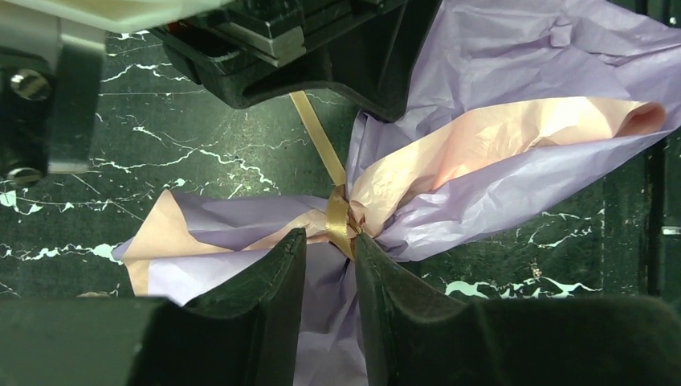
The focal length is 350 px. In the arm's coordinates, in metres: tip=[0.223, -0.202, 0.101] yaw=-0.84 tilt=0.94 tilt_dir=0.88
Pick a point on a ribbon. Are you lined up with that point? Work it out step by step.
Ribbon: at (344, 229)
Spot straight below the gripper: (332, 236)
Error right in the image ≈ 0.006 m
Error up in the image ≈ 0.004 m
Image right, in the arm's axes = (cos(yaw), sin(yaw)) = (cos(-0.84), sin(-0.84)) = (0.667, -0.745)
Image up, in the arm's axes = (-sin(yaw), cos(yaw)) = (0.745, 0.667)
Move = error right × image right + error up × image up = 0.006 × (0.667, -0.745) + 0.004 × (0.745, 0.667) = (0.007, -0.002) m
Goal = tip + move = (0.223, -0.202) + (0.007, -0.002) = (0.230, -0.204) m
Length of the move = √(0.007² + (-0.002)²) = 0.007 m
Lined up (within 0.02 m)? 0.007 < 0.02, so yes
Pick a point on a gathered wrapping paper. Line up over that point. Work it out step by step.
Gathered wrapping paper: at (521, 125)
Spot straight below the gripper: (332, 236)
Error right in the image ≈ 0.086 m
Error up in the image ≈ 0.052 m
Image right, in the arm's axes = (cos(yaw), sin(yaw)) = (cos(-0.84), sin(-0.84)) = (0.667, -0.745)
Image up, in the arm's axes = (-sin(yaw), cos(yaw)) = (0.745, 0.667)
Move = error right × image right + error up × image up = 0.086 × (0.667, -0.745) + 0.052 × (0.745, 0.667) = (0.096, -0.029) m
Goal = tip + move = (0.223, -0.202) + (0.096, -0.029) = (0.319, -0.231) m
Length of the move = √(0.096² + (-0.029)²) = 0.100 m
Already lined up (within 0.02 m)? 0.100 ≥ 0.02, so no
